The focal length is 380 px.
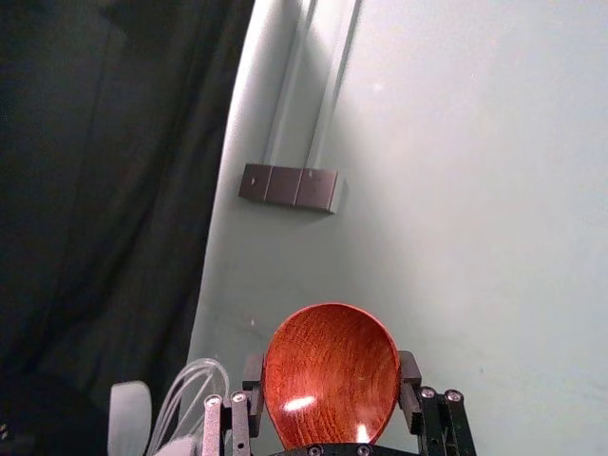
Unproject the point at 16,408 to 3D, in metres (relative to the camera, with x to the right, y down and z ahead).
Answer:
(-0.491, 0.307, 0.636)

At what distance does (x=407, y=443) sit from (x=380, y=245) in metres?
0.370

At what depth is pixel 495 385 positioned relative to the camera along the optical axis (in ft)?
2.048

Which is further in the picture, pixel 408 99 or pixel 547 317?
pixel 408 99

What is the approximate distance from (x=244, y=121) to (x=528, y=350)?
82.5 cm

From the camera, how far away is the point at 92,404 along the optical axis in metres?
0.713

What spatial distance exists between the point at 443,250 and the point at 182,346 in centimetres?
62.2

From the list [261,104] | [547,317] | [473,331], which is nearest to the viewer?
[547,317]

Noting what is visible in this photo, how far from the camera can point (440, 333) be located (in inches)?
26.83

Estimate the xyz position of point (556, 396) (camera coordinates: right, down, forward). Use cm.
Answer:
(39.7, 26.3, 58.1)

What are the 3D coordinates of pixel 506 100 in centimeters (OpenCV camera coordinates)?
(38.0, -24.1, 69.3)

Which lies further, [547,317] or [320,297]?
[320,297]

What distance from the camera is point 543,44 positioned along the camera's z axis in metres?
0.678

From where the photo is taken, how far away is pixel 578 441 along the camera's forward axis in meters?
0.560

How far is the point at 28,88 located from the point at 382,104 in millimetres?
698

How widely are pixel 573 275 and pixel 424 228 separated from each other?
25.1 cm

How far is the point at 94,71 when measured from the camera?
30.22 inches

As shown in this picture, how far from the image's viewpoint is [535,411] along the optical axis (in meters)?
0.591

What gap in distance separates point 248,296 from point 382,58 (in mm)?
639

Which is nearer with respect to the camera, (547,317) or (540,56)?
(547,317)

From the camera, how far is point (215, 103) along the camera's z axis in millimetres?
986

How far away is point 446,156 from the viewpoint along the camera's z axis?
733 millimetres

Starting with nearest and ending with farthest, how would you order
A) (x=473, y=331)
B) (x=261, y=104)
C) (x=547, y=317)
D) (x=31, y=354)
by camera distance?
(x=547, y=317)
(x=473, y=331)
(x=31, y=354)
(x=261, y=104)
